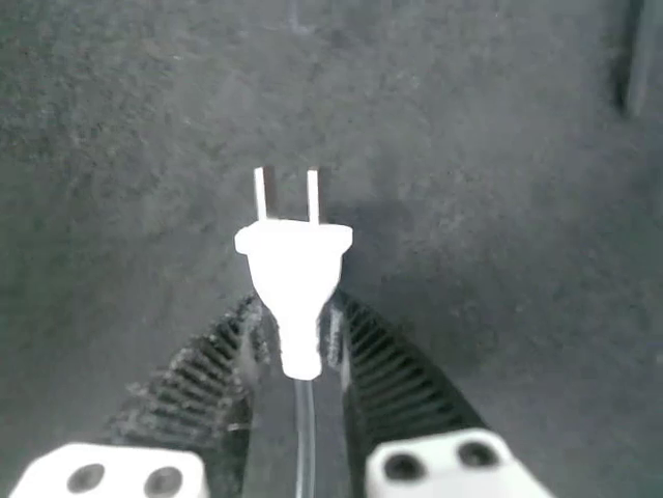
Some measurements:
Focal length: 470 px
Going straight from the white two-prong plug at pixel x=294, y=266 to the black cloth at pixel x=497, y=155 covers 6.1 cm.
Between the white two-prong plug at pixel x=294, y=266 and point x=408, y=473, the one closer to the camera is point x=408, y=473.
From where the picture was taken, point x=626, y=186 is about 12.6 cm away.
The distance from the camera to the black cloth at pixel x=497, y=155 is 12.4 cm.
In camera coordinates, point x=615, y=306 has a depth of 13.8 cm.
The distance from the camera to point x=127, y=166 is 12.7 cm.
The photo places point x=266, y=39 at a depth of 11.6 cm.
